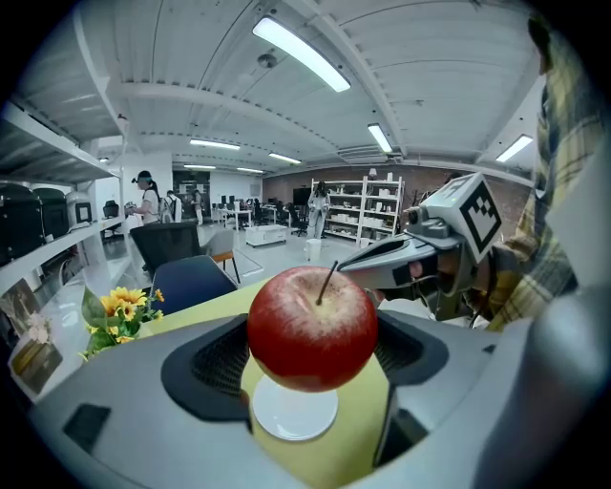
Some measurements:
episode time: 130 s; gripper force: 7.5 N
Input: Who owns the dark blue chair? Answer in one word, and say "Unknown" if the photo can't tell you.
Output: Unknown
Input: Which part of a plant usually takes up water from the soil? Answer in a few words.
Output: The roots
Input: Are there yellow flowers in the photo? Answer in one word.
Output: Yes
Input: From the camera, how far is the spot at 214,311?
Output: 0.4 m.
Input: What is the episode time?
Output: The episode time is 130 s.
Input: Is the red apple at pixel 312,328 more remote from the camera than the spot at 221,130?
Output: No.
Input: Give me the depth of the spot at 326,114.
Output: 2.3 m.
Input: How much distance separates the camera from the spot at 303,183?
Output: 5.7 m.
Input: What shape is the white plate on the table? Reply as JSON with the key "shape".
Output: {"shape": "round"}
